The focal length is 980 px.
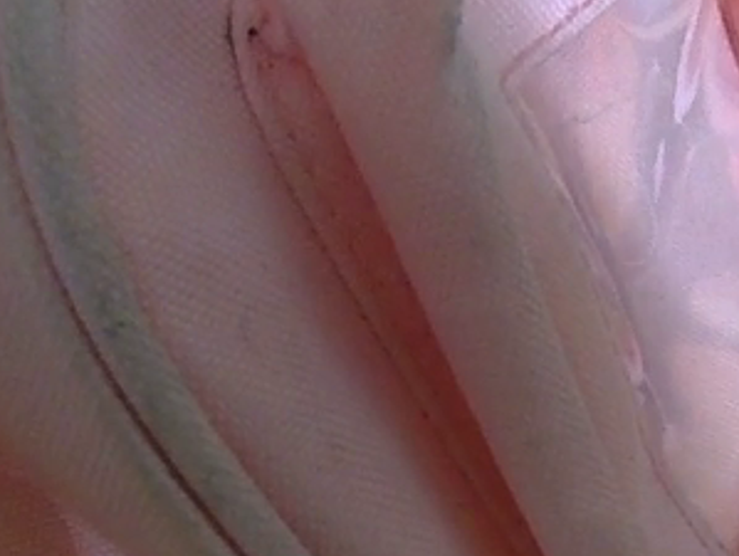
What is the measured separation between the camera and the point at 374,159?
0.297 ft

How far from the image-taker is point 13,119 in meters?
0.080

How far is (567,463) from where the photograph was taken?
0.294 feet

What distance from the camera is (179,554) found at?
77 millimetres

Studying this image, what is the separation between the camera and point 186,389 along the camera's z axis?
7.8cm

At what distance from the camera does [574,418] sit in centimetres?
8.9

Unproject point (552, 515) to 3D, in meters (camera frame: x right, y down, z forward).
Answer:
(0.017, 0.022, 0.090)

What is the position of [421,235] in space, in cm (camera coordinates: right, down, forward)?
(0.5, -0.4, 8.9)

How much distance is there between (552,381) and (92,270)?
0.040 m

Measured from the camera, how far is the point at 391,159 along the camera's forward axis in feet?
0.296

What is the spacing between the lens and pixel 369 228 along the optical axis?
0.306 ft

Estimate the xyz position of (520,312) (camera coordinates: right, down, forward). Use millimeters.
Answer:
(14, 3, 88)

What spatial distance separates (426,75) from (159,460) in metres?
0.041

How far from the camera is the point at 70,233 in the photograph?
78 mm
